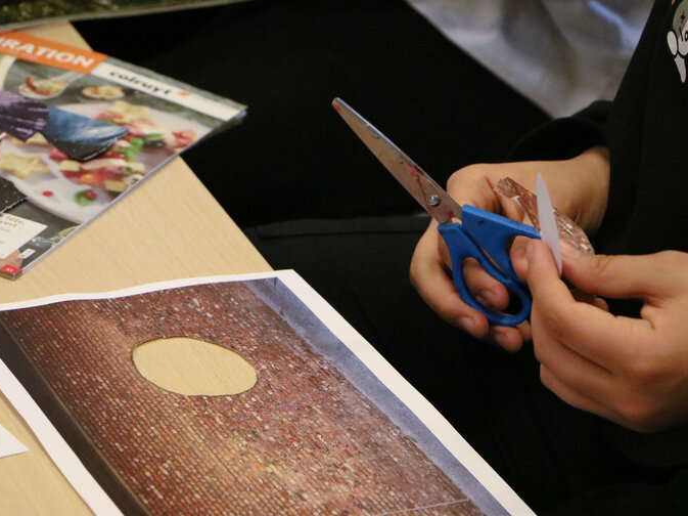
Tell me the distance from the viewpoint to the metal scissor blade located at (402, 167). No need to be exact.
77 centimetres
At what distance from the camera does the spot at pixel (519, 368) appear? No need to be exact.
83 centimetres
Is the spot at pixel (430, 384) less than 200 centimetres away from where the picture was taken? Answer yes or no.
yes
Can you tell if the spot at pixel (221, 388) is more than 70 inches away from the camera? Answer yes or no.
no
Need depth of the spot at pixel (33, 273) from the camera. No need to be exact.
74 centimetres
